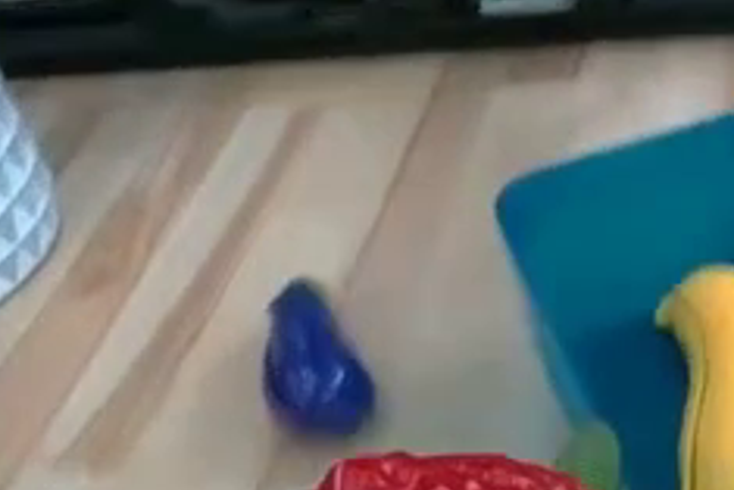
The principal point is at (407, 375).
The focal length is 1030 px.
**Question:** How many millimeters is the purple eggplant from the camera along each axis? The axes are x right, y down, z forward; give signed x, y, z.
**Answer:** [-27, 7, 338]

